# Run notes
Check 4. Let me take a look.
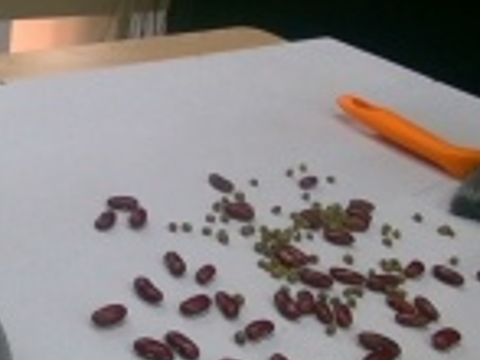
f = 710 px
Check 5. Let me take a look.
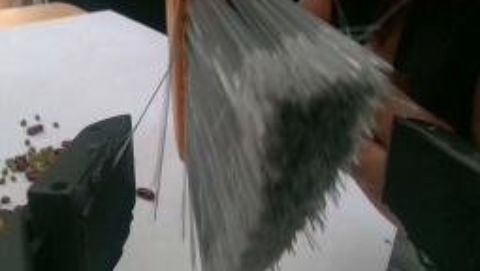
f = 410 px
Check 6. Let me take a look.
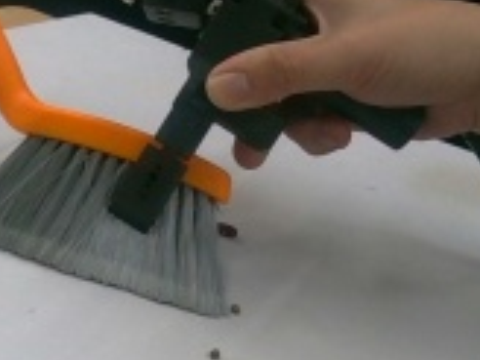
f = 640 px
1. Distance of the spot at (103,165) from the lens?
31.6 centimetres
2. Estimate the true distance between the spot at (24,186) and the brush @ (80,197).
3.0 centimetres
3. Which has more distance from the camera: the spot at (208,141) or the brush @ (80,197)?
the spot at (208,141)
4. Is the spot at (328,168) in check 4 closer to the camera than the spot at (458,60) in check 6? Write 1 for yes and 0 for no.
0
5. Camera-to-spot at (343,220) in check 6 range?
42.4 centimetres
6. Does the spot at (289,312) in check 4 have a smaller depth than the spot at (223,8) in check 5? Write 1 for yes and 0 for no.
0
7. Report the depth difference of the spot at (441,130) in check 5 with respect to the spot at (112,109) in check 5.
-30.3 centimetres
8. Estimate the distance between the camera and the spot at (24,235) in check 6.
30.6 centimetres
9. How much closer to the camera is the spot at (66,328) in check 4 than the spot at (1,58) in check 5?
15.0 centimetres
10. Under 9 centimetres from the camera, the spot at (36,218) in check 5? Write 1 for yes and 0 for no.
1
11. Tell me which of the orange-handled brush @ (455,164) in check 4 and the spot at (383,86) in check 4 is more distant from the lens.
the spot at (383,86) in check 4
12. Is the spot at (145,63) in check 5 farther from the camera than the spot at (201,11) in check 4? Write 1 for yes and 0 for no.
0
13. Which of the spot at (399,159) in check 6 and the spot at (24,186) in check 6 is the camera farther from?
the spot at (399,159) in check 6
